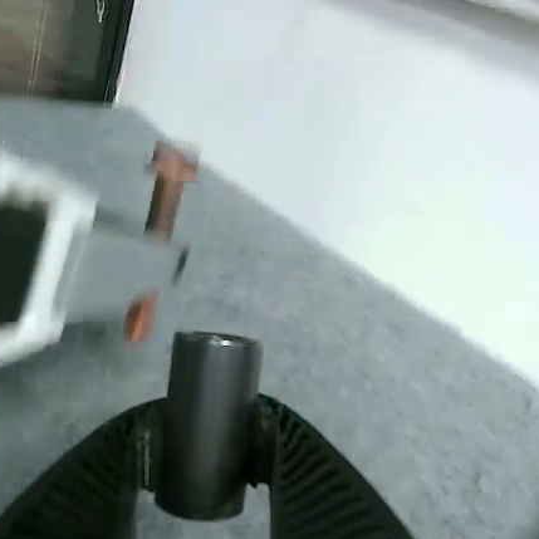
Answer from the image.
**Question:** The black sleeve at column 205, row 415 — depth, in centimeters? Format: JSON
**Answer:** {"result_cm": 12}

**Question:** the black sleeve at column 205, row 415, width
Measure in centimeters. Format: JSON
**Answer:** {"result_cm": 2}

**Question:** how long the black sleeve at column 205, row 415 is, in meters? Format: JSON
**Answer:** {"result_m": 0.04}

